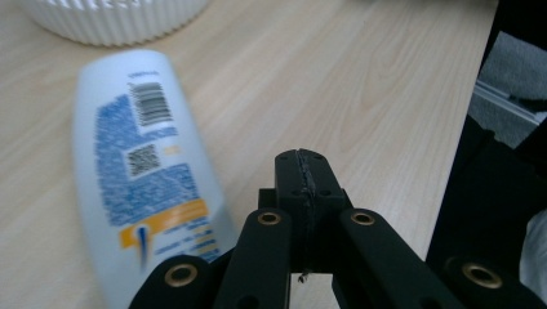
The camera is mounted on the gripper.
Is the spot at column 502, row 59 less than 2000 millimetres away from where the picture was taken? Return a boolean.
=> true
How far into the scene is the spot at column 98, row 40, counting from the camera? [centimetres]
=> 19 centimetres
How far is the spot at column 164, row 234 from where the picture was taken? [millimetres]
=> 110 millimetres
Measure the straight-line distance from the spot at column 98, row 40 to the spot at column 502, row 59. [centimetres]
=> 190 centimetres
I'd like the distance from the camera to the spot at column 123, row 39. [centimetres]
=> 19 centimetres
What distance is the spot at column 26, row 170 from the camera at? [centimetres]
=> 15 centimetres
